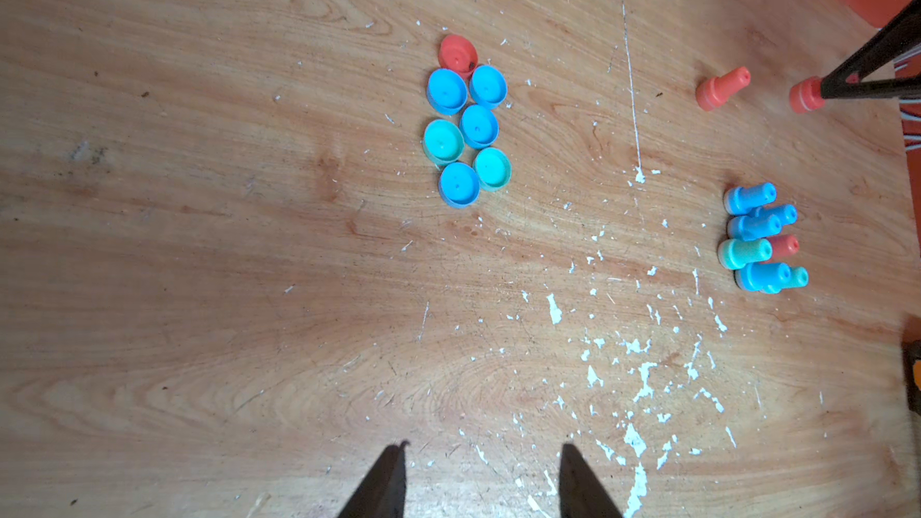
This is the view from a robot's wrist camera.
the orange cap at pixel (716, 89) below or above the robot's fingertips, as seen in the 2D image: above
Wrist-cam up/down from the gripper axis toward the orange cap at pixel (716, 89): up
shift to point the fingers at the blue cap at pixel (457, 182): left 1cm / up 3cm
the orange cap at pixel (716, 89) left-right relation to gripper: right
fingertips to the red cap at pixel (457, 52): 24cm
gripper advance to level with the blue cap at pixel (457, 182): 16cm
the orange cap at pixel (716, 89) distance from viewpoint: 33cm
